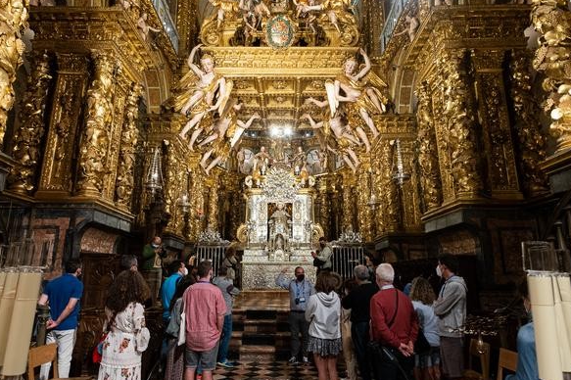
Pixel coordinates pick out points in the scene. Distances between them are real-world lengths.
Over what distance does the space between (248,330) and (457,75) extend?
6157 mm

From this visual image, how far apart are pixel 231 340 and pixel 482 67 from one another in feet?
22.1

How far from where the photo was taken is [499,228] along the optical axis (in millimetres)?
5694

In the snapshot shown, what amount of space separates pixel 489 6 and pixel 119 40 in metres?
6.97

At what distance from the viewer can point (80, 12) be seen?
22.0 feet

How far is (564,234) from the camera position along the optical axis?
391 centimetres

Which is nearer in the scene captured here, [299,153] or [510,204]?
[510,204]

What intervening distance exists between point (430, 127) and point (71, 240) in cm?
717

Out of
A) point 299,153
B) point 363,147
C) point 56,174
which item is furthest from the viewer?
point 299,153

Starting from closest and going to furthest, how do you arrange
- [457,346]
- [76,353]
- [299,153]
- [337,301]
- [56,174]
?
[457,346]
[337,301]
[76,353]
[56,174]
[299,153]

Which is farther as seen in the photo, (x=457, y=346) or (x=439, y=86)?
(x=439, y=86)

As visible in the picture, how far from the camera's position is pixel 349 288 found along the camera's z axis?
543cm

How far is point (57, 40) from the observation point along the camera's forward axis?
6816mm

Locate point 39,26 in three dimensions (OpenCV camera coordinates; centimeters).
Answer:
(-477, -316, 679)

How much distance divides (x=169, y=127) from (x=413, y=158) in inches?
288

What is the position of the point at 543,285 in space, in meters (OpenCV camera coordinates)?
(0.92, 0.34, 1.33)

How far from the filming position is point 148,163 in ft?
34.8

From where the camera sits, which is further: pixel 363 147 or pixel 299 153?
pixel 299 153

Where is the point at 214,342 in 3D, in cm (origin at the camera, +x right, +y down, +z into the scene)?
(-76, 162, 389)

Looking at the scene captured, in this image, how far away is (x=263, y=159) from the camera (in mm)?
17659

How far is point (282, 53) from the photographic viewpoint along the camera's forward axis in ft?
38.2

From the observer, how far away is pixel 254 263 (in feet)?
42.4

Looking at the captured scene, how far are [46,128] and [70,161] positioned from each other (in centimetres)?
86
